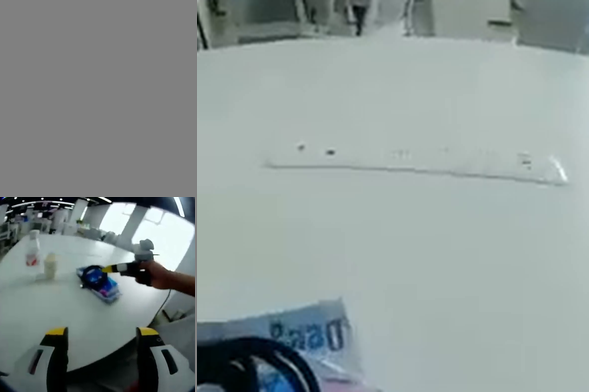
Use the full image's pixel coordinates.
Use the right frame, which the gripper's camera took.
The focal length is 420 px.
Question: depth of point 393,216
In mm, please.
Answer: That's 329 millimetres.

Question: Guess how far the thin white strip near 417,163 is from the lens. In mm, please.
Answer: It's about 405 millimetres away.

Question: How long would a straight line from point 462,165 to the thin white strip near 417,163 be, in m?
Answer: 0.04 metres or so.

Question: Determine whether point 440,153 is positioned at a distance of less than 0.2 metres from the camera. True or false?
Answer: False

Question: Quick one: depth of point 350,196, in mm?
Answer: Approximately 352 millimetres.

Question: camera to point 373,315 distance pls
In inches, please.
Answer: Estimated at 10 inches.

